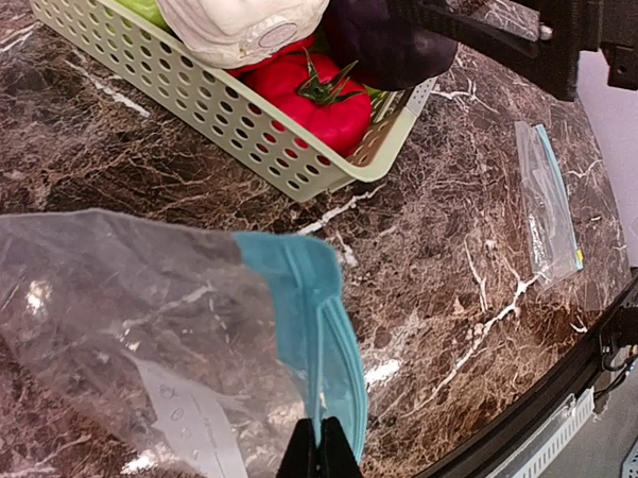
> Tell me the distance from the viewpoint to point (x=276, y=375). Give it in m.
It's about 0.220 m away.
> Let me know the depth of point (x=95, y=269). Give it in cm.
The camera is 18.5 cm from point (x=95, y=269).
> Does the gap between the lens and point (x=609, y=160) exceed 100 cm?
No.
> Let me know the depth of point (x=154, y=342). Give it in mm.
It's 196 mm away.
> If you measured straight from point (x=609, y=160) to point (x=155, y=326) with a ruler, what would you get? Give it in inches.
About 31.5 in apart.
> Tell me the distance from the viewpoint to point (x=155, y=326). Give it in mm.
Around 197 mm.
